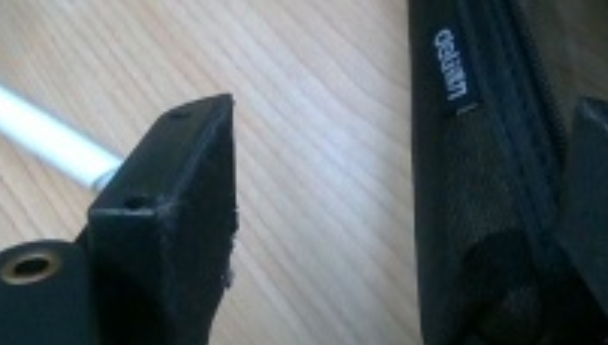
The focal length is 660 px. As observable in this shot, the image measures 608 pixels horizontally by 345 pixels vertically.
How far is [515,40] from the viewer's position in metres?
0.15

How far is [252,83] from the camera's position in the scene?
0.723 ft

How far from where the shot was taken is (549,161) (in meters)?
0.12

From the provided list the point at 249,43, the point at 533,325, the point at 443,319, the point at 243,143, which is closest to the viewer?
the point at 533,325

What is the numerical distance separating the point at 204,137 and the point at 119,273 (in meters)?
0.02

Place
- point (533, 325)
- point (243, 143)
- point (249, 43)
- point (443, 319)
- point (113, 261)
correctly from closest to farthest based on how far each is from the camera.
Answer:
point (113, 261) → point (533, 325) → point (443, 319) → point (243, 143) → point (249, 43)

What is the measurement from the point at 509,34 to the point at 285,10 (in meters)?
0.10

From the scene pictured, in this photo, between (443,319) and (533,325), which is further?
(443,319)

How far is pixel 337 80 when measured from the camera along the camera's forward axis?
0.22m

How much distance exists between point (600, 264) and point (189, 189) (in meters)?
0.06

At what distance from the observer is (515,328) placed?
12.8 cm

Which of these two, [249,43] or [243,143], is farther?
[249,43]

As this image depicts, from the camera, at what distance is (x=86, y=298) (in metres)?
0.06

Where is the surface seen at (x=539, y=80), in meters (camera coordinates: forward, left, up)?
(0.146, -0.054, 0.021)

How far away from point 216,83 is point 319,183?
0.05m

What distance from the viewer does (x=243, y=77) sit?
0.729 feet

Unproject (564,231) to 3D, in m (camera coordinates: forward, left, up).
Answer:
(0.099, -0.040, -0.009)

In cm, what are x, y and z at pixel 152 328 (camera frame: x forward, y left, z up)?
(7.5, 1.7, -1.7)

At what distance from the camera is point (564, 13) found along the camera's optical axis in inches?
9.21

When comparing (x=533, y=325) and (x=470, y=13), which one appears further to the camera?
(x=470, y=13)

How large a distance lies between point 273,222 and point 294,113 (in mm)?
40

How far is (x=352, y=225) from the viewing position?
191 millimetres
